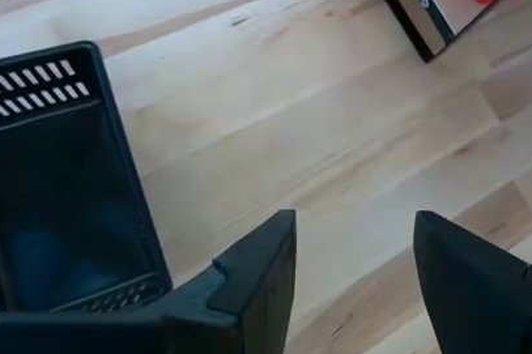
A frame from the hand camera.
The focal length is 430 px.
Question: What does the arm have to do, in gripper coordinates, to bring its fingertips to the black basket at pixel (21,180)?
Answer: 8.1 in to the left; 2.0 in down; 6.0 in forward

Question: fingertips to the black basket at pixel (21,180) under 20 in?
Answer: Yep

